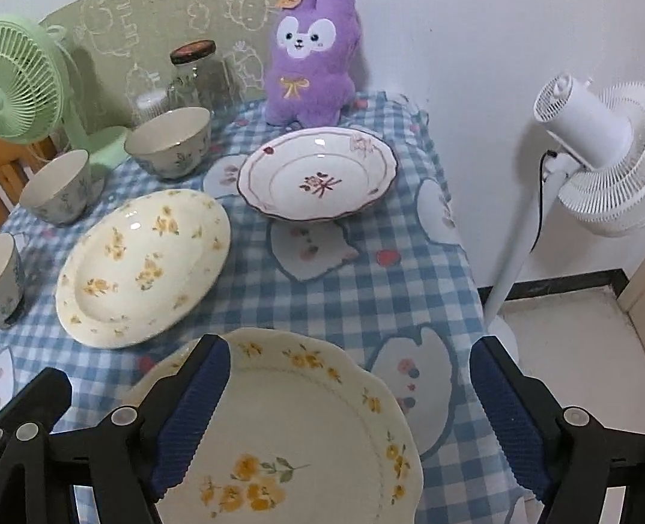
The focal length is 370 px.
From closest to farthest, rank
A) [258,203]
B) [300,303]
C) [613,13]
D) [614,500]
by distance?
[300,303] < [258,203] < [613,13] < [614,500]

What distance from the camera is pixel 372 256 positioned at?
34.5cm

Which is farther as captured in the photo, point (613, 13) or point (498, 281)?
point (498, 281)

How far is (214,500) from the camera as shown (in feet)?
0.68

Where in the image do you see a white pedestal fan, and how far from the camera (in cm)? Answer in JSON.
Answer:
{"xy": [614, 158], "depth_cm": 42.5}

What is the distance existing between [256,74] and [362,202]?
36.2 centimetres

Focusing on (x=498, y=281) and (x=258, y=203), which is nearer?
(x=258, y=203)

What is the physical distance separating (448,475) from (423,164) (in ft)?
1.10

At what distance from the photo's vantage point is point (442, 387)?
253 mm

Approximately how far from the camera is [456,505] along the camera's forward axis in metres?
0.20

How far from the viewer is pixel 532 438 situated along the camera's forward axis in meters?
0.07

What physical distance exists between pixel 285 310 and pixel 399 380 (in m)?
0.11

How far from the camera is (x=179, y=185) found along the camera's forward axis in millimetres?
460

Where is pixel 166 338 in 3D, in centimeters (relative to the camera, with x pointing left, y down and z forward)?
(14.1, 6.9, 30.8)

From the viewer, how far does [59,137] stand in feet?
2.02

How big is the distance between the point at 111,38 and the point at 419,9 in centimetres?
52.3

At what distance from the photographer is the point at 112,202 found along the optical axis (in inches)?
18.06

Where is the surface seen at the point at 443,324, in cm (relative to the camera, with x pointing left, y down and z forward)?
(-9.8, 5.2, 28.9)
